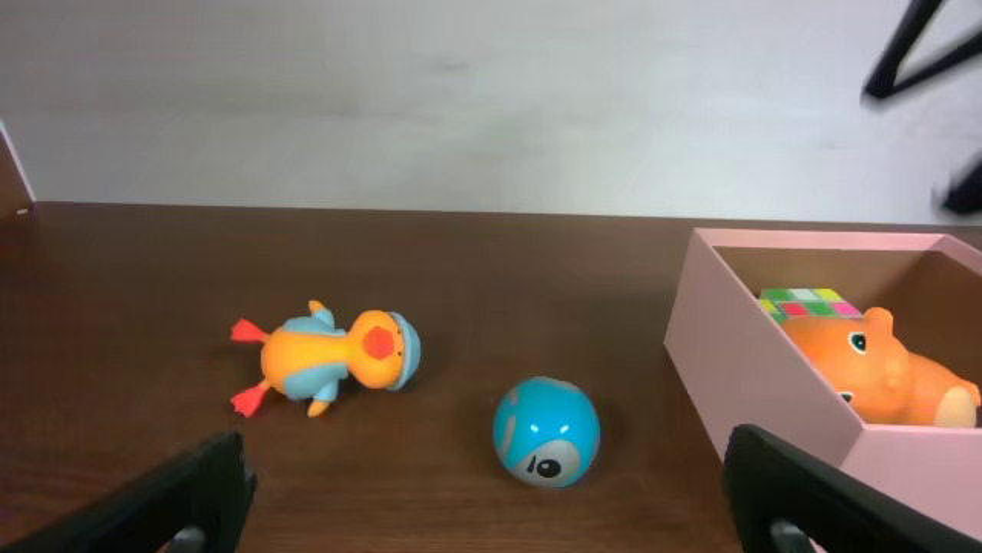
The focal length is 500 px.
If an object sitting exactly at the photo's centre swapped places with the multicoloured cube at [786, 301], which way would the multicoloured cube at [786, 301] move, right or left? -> left
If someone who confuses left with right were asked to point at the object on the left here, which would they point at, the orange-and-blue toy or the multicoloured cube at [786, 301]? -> the multicoloured cube
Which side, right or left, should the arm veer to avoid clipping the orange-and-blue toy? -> right
